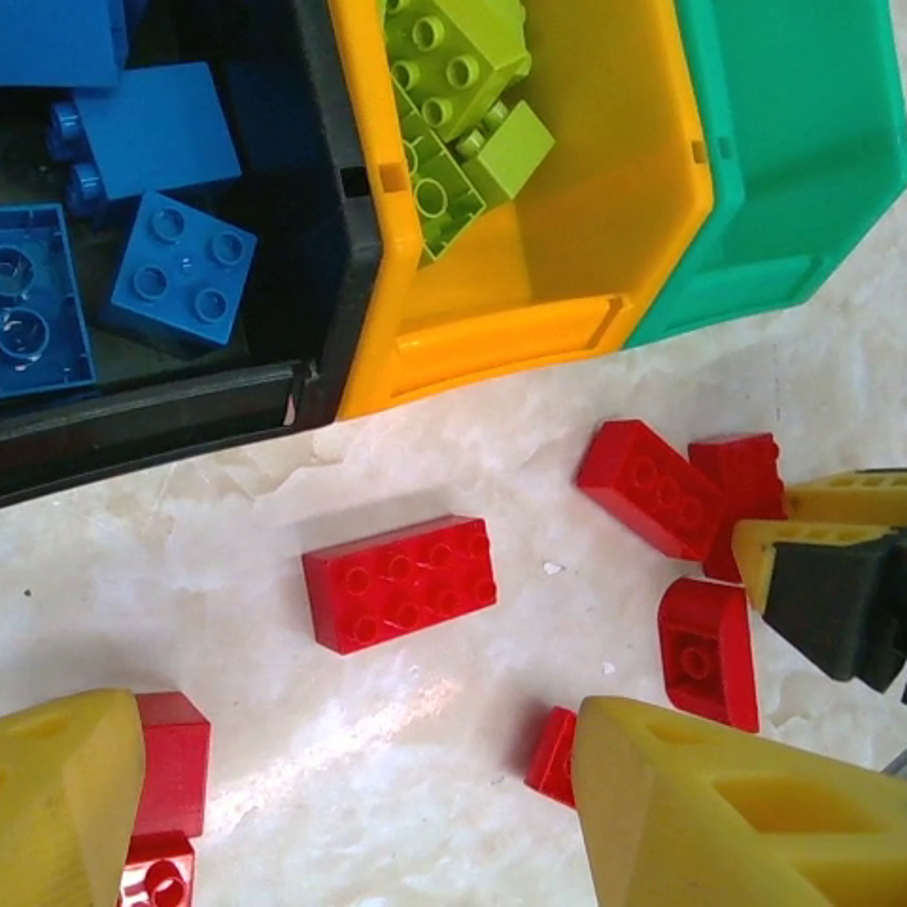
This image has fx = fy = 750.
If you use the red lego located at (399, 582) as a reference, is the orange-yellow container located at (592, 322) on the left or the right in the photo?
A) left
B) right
B

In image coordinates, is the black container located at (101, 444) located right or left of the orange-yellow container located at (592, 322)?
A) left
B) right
A

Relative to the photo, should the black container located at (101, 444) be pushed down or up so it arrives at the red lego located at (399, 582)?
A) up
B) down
B

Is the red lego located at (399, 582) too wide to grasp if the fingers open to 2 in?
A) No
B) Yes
A

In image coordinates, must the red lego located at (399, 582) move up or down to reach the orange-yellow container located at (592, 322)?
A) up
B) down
A

